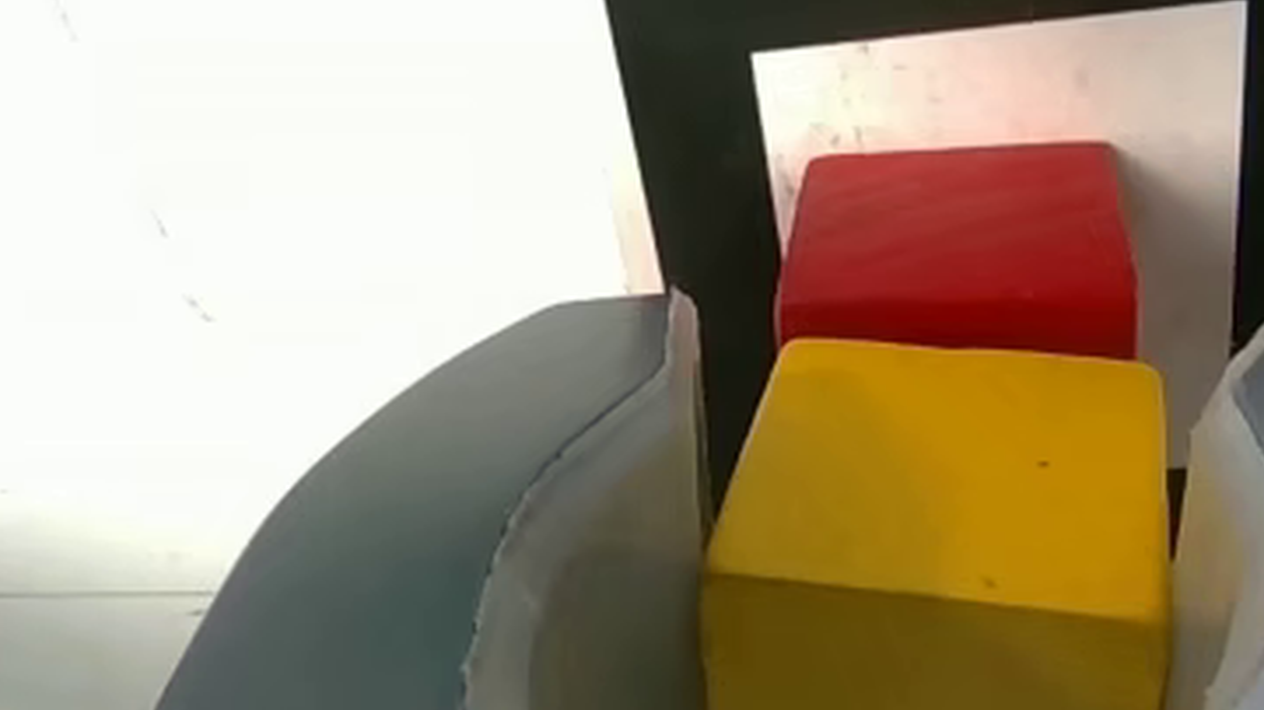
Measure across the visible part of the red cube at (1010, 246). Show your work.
Actual size ≈ 4.0 cm
Endpoints: (788, 237), (1131, 251)
Apparent size = √((1131 - 788)² + (251 - 237)²) = 343 px
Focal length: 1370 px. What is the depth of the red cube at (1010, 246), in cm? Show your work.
Distance = focal length × actual size / apparent size = 1370 × 4.0 / 343 = 16.0 cm
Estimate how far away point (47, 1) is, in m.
0.193
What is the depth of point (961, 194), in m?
0.171
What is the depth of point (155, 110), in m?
0.200
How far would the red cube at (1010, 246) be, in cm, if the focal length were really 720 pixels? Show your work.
Distance = focal length × actual size / apparent size = 720 × 4.0 / 343 = 8.4 cm
